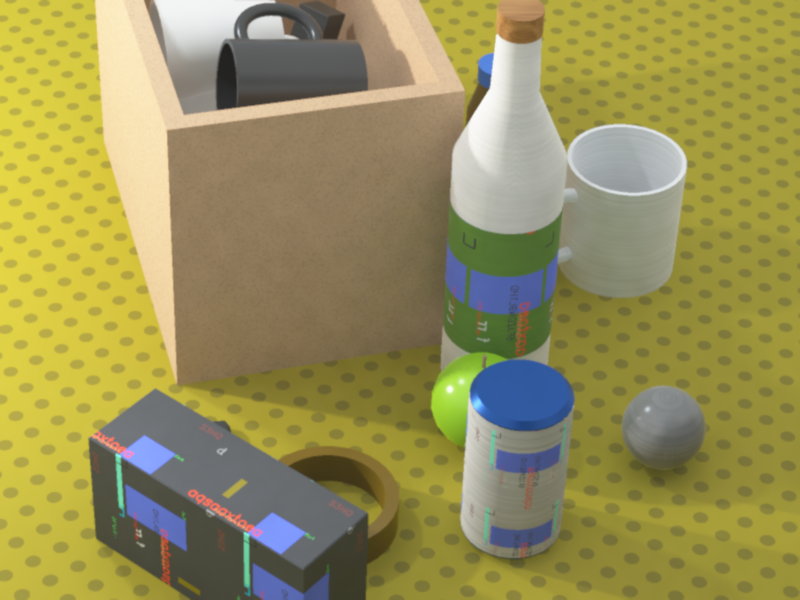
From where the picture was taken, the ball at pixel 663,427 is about 152 centimetres away.
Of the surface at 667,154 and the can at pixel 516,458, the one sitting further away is the surface at 667,154.
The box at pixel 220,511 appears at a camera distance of 139 centimetres.
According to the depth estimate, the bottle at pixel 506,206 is 150 centimetres from the camera.
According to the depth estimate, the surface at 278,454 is 156 centimetres from the camera.
